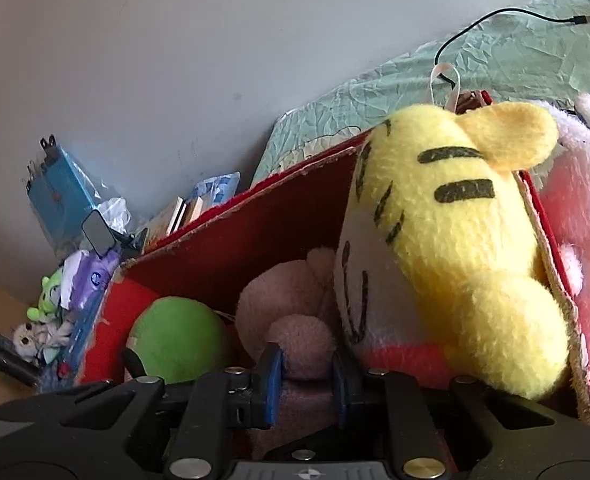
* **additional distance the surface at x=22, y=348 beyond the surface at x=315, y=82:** 23.4 cm
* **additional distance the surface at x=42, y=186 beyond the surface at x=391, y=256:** 69.4 cm
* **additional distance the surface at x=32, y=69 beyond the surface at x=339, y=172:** 41.2 cm
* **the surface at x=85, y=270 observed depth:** 71.3 cm
